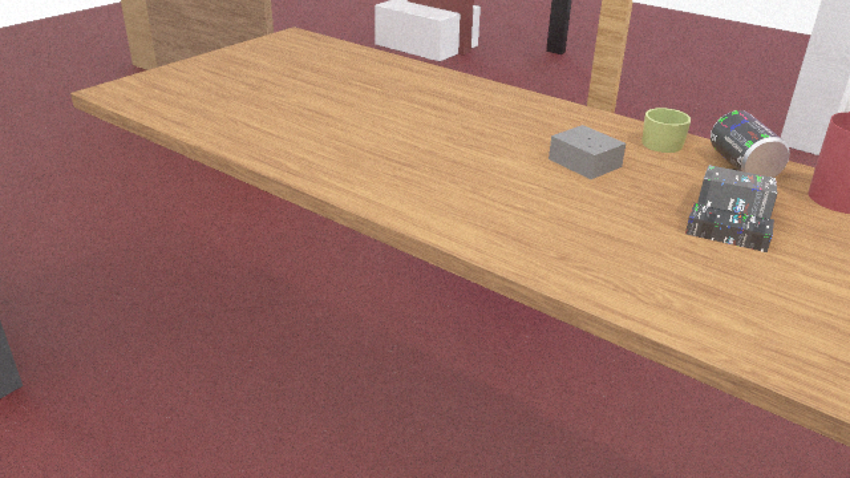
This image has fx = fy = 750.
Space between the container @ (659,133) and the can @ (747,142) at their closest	3 centimetres
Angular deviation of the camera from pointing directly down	58°
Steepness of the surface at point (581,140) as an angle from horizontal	1°
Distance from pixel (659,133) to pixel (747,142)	14 centimetres
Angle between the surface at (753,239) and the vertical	1°
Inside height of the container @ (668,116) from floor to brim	4 centimetres
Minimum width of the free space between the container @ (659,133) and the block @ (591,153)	9 centimetres
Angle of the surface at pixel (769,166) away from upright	0°
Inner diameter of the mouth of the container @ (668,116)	6 centimetres
